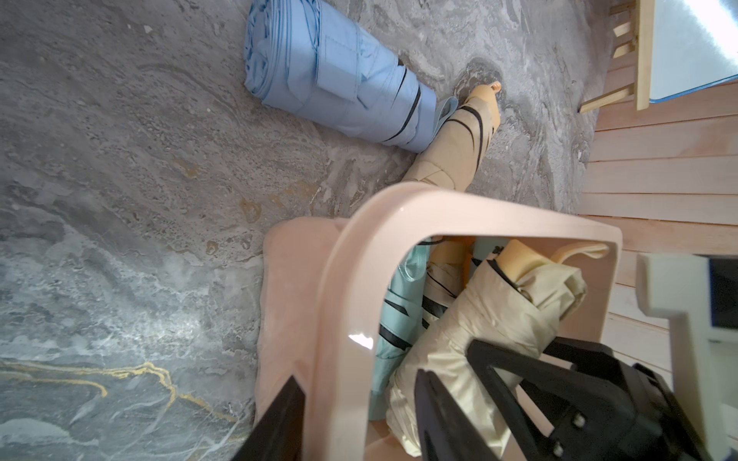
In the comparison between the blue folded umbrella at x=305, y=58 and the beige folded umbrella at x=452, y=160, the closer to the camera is the blue folded umbrella.
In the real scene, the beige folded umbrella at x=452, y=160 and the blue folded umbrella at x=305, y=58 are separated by 0.141 meters, point to point.
